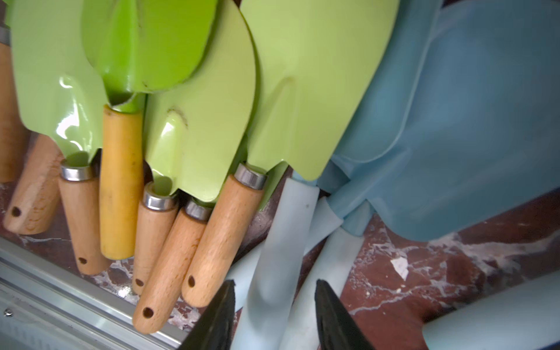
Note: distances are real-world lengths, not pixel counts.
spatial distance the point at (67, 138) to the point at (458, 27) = 20.8 centimetres
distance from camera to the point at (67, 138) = 12.0 centimetres
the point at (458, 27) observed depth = 7.9 centimetres
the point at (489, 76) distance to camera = 8.1 centimetres
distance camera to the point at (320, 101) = 8.9 centimetres
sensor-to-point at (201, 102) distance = 10.3 centimetres
